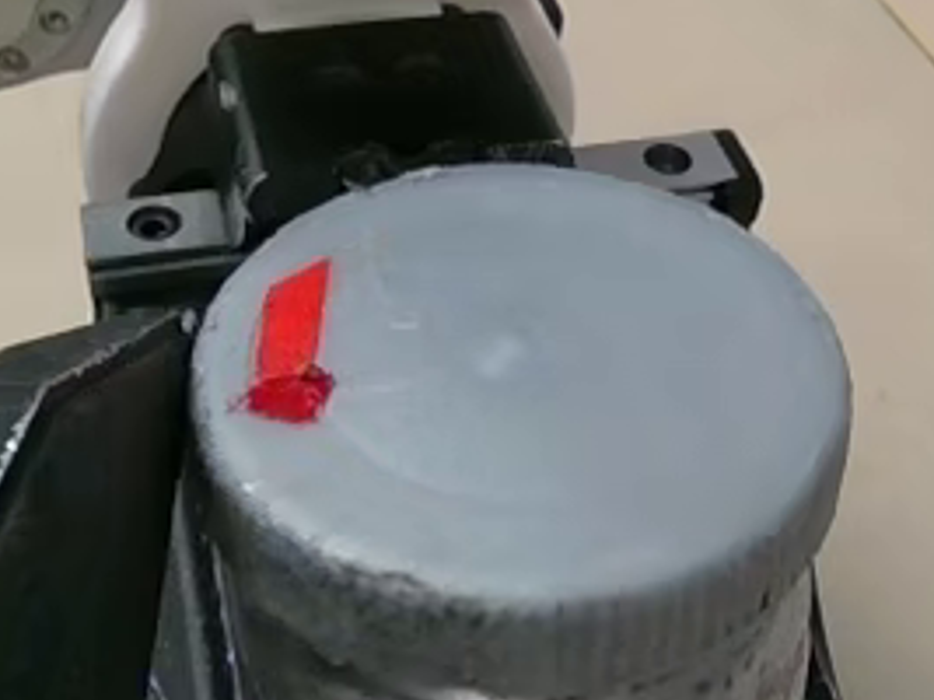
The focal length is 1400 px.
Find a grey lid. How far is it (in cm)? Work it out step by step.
Pixel: (568, 467)
Edges: (197, 430), (848, 430)
Apparent size = 848 - 197 = 651 px
Real size ≈ 4.3 cm
Depth = focal length * real size / apparent size = 1400 * 4.3 / 651 = 9.2 cm
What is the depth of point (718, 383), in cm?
9.4
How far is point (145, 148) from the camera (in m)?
0.169
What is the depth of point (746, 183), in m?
0.160
